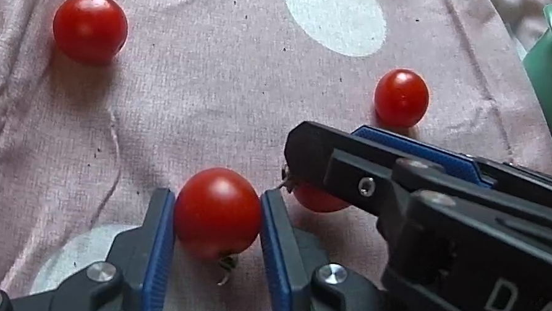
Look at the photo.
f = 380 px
[request] If y grows downward from the top of the photo, does the round tomato near (216, 212) have a smaller y than the loose tomato near (89, 28)?
[reply] No.
[request] Which side of the round tomato near (216, 212), right or left from the camera's view, is farther from the loose tomato near (89, 28) for a hand to reach in?
[reply] Right.
[request] If the goal is to get the loose tomato near (89, 28) farther from the photo's vertical midline, should I tap its left or right side?
[reply] Right.
